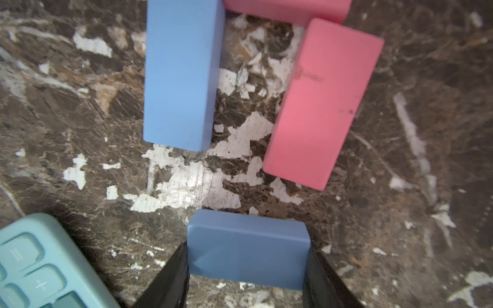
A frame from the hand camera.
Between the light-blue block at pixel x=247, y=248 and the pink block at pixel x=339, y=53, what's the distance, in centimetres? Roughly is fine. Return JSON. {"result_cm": 9}
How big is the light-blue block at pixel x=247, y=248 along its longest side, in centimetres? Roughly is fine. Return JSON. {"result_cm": 6}
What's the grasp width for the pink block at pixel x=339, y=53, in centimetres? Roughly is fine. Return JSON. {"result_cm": 3}
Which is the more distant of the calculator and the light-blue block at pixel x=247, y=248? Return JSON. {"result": "calculator"}
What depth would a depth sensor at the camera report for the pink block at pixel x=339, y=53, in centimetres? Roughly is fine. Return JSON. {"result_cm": 7}
